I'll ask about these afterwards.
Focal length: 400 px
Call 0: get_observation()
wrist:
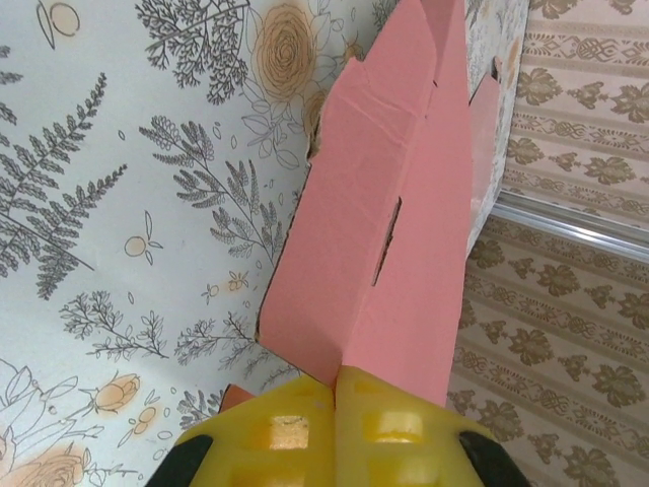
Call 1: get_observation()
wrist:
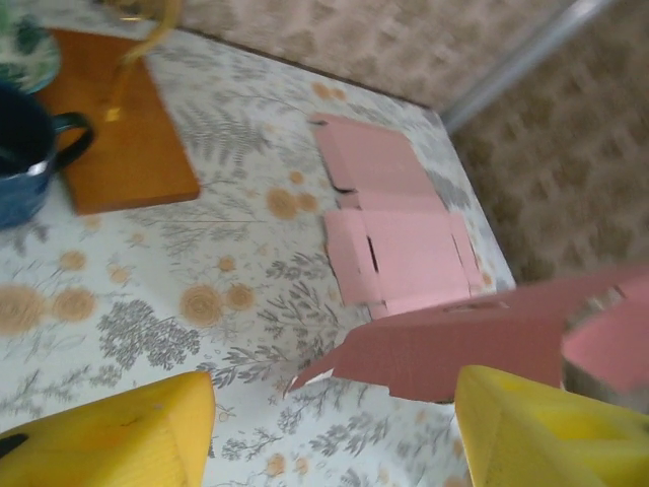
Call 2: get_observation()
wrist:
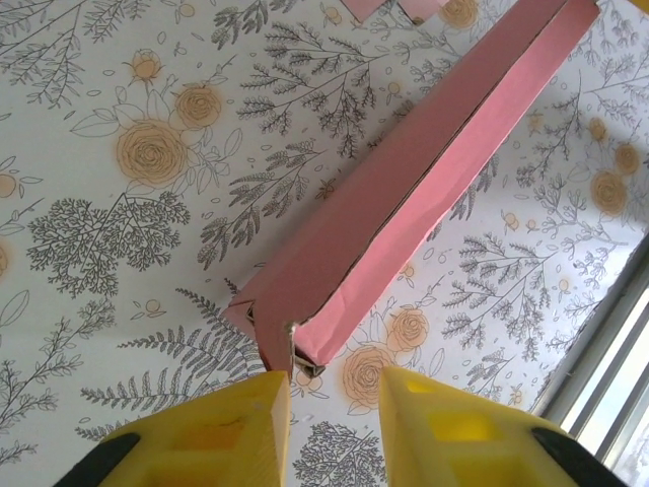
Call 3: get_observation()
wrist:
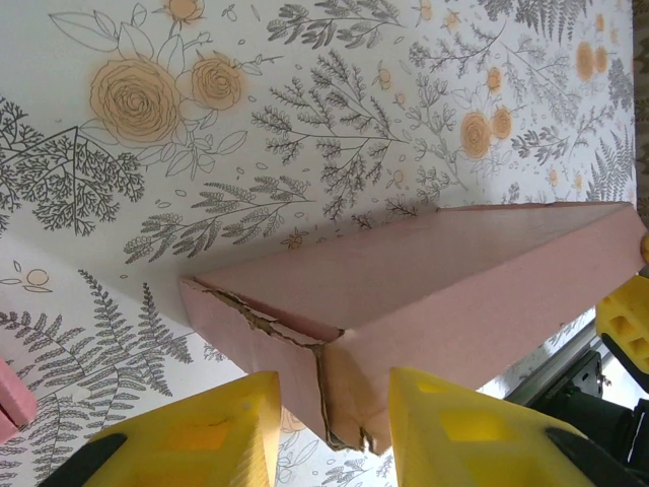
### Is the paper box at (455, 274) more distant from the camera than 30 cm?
No.

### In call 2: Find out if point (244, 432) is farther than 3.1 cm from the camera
Yes.

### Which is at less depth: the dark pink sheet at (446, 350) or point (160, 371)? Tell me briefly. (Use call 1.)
The dark pink sheet at (446, 350), I think.

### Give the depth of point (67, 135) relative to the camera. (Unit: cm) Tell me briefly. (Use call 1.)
Somewhere near 36.4 cm.

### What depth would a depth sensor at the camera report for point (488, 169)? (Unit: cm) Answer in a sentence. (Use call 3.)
I'd estimate 34.6 cm.

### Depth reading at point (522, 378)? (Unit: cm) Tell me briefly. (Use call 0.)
67.0 cm from the camera.

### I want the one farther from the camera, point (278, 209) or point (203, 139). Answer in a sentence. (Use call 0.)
Point (278, 209) lies farther out.

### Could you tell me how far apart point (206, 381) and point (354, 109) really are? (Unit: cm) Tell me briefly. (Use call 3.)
Best guess: 18.9 cm.

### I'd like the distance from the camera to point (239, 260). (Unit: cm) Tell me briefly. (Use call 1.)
Estimated at 43.1 cm.

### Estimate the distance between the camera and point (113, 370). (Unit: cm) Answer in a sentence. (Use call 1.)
Point (113, 370) sits about 31.8 cm away.

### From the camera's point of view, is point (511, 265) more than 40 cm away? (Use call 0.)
Yes.

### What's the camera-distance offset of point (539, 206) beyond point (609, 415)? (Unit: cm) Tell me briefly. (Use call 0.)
Roughly 17.3 cm farther from the camera.

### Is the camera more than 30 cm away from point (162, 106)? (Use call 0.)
No.

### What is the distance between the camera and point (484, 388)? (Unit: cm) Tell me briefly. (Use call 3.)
About 36.6 cm from the camera.

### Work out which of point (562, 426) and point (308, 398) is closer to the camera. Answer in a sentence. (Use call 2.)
Point (308, 398) is the nearer one.

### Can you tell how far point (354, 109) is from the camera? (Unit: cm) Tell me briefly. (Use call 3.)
Depth: 25.9 cm.

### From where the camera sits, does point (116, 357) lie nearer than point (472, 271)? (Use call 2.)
Yes.

